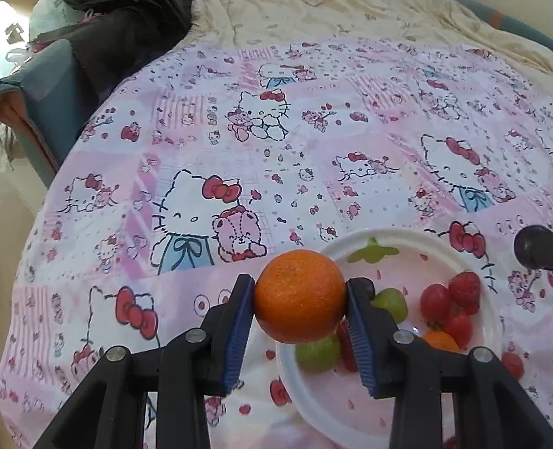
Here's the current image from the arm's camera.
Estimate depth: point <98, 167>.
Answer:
Approximately 27.9 cm
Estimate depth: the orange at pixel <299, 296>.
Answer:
Approximately 10.3 cm
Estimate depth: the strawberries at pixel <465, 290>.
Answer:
Approximately 18.8 cm
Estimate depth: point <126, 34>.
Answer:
Approximately 56.3 cm
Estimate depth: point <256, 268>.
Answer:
Approximately 23.1 cm
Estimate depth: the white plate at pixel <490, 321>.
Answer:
Approximately 17.9 cm
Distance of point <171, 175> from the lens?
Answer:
Approximately 30.0 cm
